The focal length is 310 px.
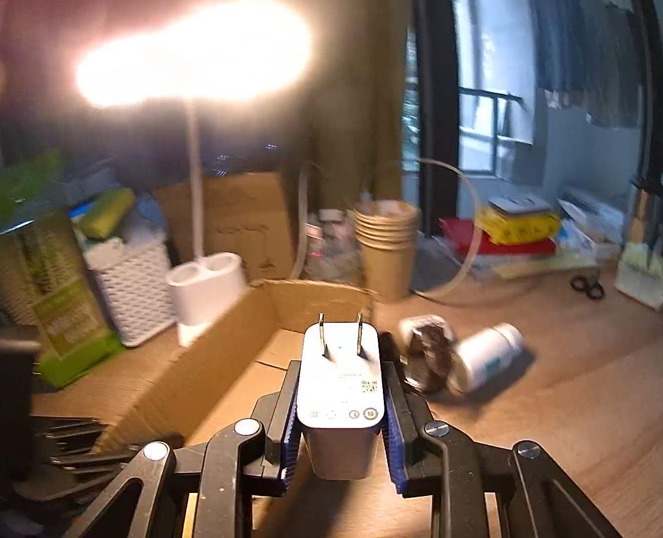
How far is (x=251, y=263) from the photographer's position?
39.3 cm

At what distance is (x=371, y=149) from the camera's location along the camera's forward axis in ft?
1.51

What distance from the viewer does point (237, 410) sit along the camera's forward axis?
0.815 feet

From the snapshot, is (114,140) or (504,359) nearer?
(504,359)

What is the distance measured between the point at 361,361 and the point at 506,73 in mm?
2594

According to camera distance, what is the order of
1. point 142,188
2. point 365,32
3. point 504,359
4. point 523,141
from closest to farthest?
1. point 504,359
2. point 365,32
3. point 142,188
4. point 523,141

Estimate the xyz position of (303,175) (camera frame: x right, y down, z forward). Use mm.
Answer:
(-36, -121, 386)

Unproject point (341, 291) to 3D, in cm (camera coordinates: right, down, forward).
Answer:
(0.9, 2.1, 29.2)

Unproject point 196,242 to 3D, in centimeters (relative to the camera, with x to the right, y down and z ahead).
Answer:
(-15.9, -3.2, 34.1)

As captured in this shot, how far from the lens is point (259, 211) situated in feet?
1.17

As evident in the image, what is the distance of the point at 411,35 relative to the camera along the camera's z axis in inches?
17.85

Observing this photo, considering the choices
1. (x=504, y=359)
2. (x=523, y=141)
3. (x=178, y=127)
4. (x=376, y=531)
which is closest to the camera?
(x=376, y=531)

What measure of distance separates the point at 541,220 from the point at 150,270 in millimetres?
553

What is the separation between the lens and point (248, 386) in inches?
10.79

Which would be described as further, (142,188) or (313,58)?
(142,188)

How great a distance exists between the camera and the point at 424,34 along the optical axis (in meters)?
0.43

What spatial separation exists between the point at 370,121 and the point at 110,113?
1.435ft

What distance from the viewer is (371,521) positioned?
156 mm

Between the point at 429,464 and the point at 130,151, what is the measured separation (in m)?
0.56

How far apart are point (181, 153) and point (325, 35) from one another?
0.28 meters

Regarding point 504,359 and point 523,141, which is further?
point 523,141

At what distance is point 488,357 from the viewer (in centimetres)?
23.4

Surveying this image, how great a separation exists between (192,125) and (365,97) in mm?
280
